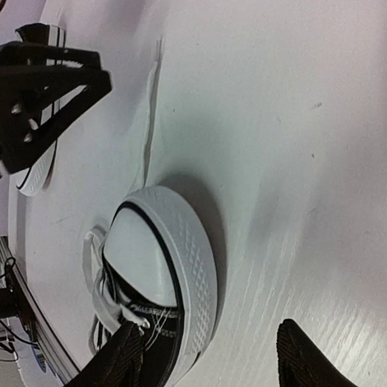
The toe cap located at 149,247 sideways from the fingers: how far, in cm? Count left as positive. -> 3.3
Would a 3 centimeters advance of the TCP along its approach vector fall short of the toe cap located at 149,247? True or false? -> true
